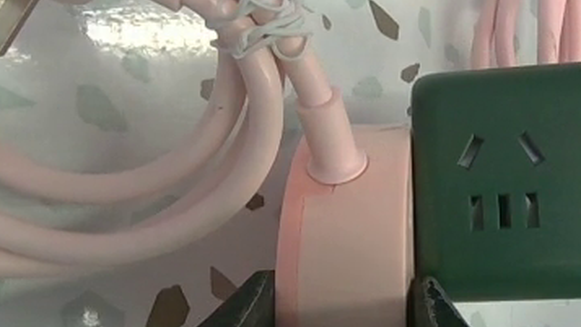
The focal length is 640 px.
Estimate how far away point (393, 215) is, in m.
0.136
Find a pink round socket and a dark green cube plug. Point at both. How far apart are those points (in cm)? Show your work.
Pink round socket: pixel (345, 236), depth ≈ 13.4 cm
Dark green cube plug: pixel (537, 184), depth ≈ 14.5 cm
Offset in the image plane ≈ 4.5 cm
Depth offset = 14.5 - 13.4 = 1.1 cm
Total distance = sqrt(offset in the image plane^2 + depth offset^2) = sqrt(4.5^2 + 1.1^2) = 4.6 cm
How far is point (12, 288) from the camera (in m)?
0.157
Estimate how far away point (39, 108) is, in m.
0.157
